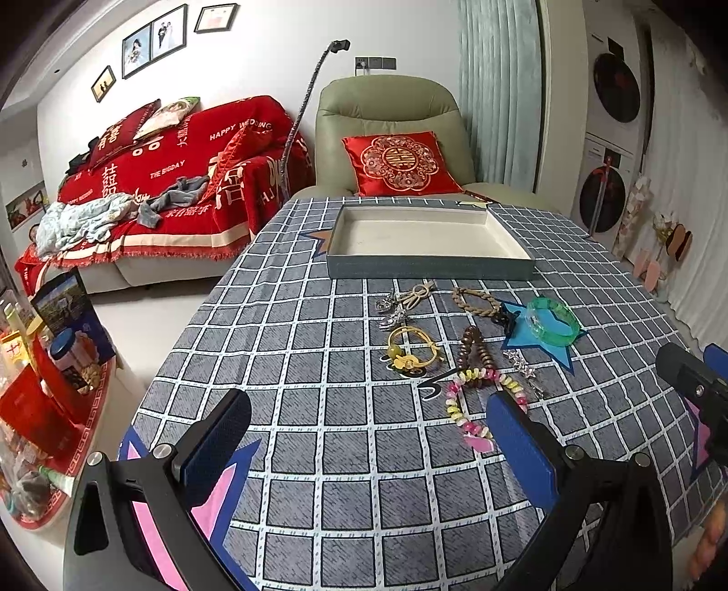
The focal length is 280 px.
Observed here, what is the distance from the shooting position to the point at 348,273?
1.195ft

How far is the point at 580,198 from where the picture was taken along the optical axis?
1311mm

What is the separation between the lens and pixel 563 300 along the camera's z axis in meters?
0.325

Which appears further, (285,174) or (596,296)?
(285,174)

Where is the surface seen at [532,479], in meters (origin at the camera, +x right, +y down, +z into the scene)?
(0.049, 0.051, 0.062)

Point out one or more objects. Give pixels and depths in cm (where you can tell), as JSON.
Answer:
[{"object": "red-covered sofa", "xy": [159, 181], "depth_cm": 131.1}, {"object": "pastel bead bracelet", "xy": [468, 409]}, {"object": "yellow bracelet", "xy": [412, 350]}, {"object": "brown bead bracelet", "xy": [476, 355]}, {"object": "red cushion", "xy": [401, 164], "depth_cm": 99.5}, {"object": "braided rope bracelet", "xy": [478, 302]}]

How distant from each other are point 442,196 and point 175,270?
1232 millimetres

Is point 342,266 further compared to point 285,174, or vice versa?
point 285,174

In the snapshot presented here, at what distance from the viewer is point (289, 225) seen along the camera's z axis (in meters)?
0.536

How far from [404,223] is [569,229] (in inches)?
17.01

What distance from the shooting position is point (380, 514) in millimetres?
151

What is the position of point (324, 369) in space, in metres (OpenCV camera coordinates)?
(-0.040, 0.054, 0.255)

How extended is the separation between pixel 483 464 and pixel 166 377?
12.23 inches

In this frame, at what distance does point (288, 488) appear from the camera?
167 millimetres

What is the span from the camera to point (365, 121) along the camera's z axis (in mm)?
1122

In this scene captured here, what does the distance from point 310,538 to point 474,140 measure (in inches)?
69.19

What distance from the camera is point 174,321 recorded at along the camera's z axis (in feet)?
3.775

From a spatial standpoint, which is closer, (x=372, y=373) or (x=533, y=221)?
(x=372, y=373)
